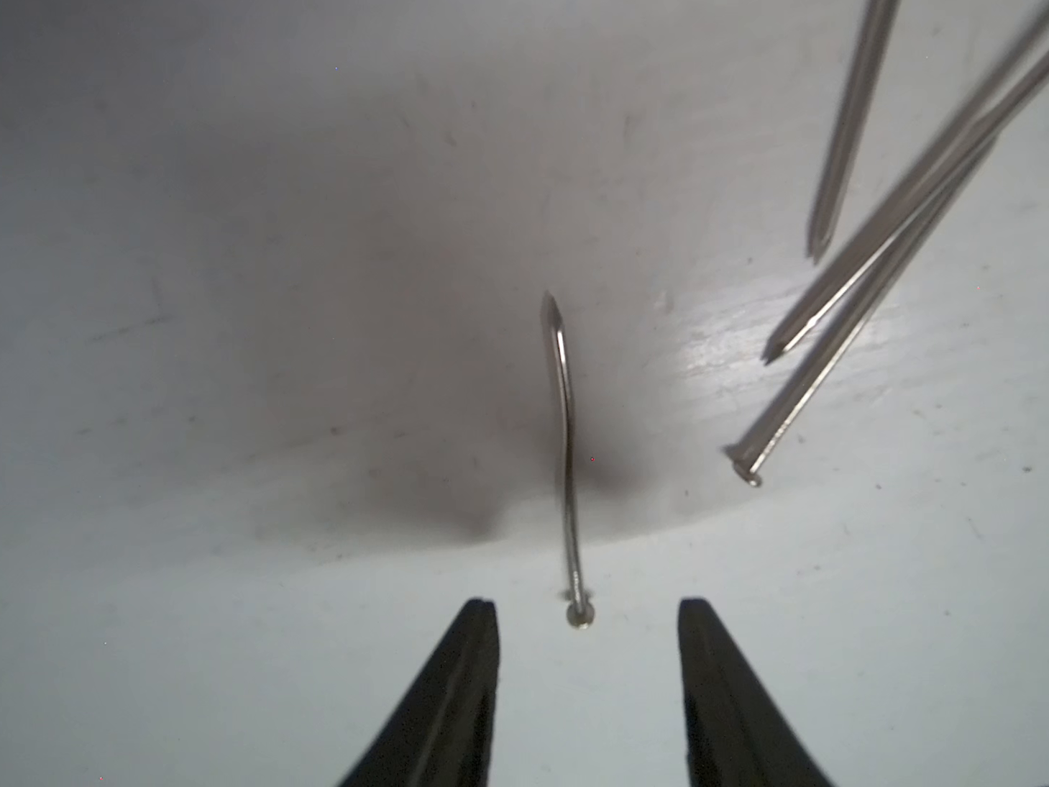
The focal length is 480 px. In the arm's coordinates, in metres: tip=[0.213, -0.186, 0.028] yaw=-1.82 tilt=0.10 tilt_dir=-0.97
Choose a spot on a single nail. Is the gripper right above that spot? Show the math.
Single nail: pixel (566, 447)
Where the gripper would land: (588, 544)
Gap right in the picture ≈ -0.004 m
Gap up in the picture ≈ 0.026 m
Picture right, in the arm's axes = (cos(yaw), sin(yaw)) = (cos(-1.82), sin(-1.82)) = (-0.247, -0.969)
Picture up, in the arm's axes = (-sin(yaw), cos(yaw)) = (0.969, -0.247)
Move = gap right × picture right + gap up × picture up = -0.004 × (-0.247, -0.969) + 0.026 × (0.969, -0.247) = (0.026, -0.003) m
Goal = tip + move = (0.213, -0.186) + (0.026, -0.003) = (0.239, -0.189) m
Length of the move = √(0.026² + (-0.003)²) = 0.026 m
Lined up (within 0.02 m)? 0.026 ≥ 0.02, so no
